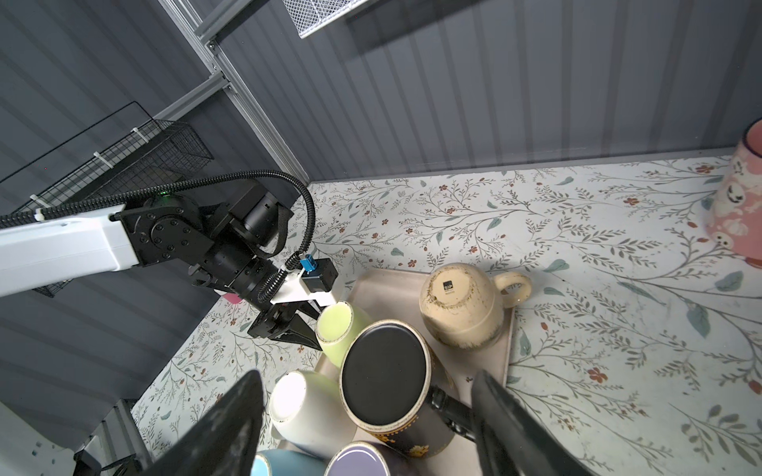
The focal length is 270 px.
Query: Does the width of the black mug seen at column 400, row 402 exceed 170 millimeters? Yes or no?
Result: no
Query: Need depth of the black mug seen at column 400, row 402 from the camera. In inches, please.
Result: 9.4
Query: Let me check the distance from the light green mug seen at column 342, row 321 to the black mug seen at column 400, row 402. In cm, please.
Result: 12.6
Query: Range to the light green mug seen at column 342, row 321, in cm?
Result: 34.2
